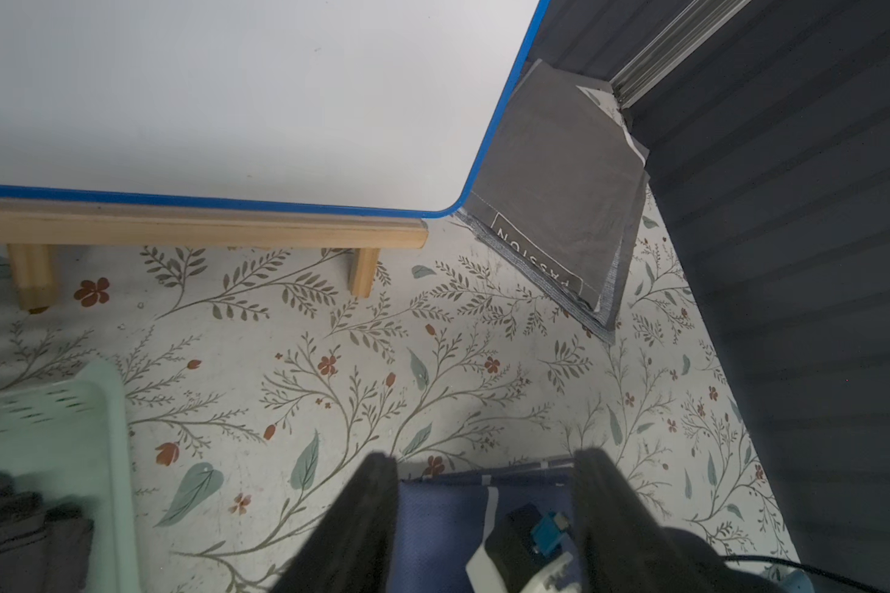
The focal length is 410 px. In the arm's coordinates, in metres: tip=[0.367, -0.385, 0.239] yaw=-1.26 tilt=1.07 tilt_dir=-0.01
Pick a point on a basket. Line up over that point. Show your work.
Basket: pixel (48, 435)
Going straight down, the gripper lands at: (310, 483)
Offset right in the picture ≈ -0.135 m
Offset up in the picture ≈ 0.020 m
Picture right, in the arm's axes = (cos(yaw), sin(yaw)) = (cos(-1.26), sin(-1.26)) = (0.306, -0.952)
Picture up, in the arm's axes = (-sin(yaw), cos(yaw)) = (0.952, 0.306)
Move = offset right × picture right + offset up × picture up = -0.135 × (0.306, -0.952) + 0.020 × (0.952, 0.306) = (-0.022, 0.135) m
New position = tip + move = (0.367, -0.385) + (-0.022, 0.135) = (0.345, -0.250) m
Length of the move = √((-0.022)² + 0.135²) = 0.137 m
Lined up already (within 0.02 m)? 0.137 ≥ 0.02, so no
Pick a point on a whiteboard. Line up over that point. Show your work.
Whiteboard: pixel (222, 39)
Going straight down, the gripper lands at: (310, 483)
Offset right in the picture ≈ -0.092 m
Offset up in the picture ≈ 0.149 m
Picture right, in the arm's axes = (cos(yaw), sin(yaw)) = (cos(-1.26), sin(-1.26)) = (0.306, -0.952)
Picture up, in the arm's axes = (-sin(yaw), cos(yaw)) = (0.952, 0.306)
Move = offset right × picture right + offset up × picture up = -0.092 × (0.306, -0.952) + 0.149 × (0.952, 0.306) = (0.114, 0.133) m
New position = tip + move = (0.367, -0.385) + (0.114, 0.133) = (0.481, -0.252) m
Length of the move = √(0.114² + 0.133²) = 0.175 m
Lined up already (within 0.02 m)? 0.175 ≥ 0.02, so no
